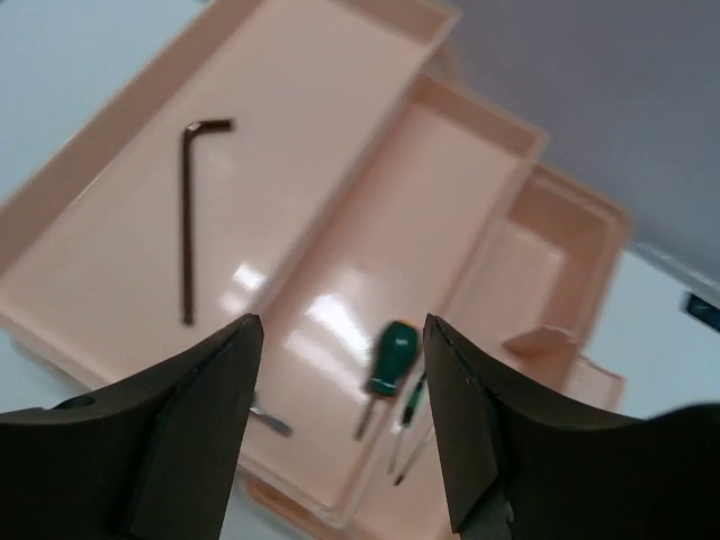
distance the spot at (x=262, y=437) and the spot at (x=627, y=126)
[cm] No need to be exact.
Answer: 48 centimeters.
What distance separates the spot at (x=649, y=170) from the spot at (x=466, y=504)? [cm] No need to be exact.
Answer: 54 centimeters.
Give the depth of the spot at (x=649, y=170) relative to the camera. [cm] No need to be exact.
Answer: 50 centimeters.
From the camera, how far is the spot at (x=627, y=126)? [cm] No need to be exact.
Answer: 47 centimeters.
